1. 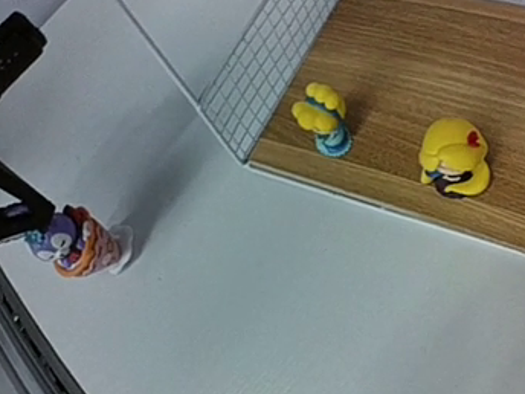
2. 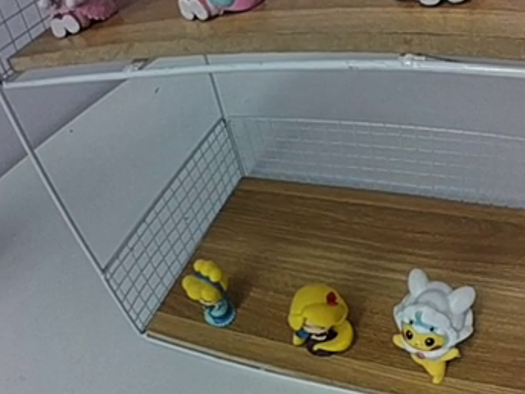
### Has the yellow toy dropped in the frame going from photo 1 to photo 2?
yes

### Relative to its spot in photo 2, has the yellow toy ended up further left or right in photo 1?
right

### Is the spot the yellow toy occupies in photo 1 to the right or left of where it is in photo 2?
right

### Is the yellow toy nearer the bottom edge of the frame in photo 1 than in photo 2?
no

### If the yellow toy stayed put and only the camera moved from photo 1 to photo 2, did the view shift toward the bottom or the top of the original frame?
the top

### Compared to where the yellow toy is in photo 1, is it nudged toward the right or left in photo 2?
left

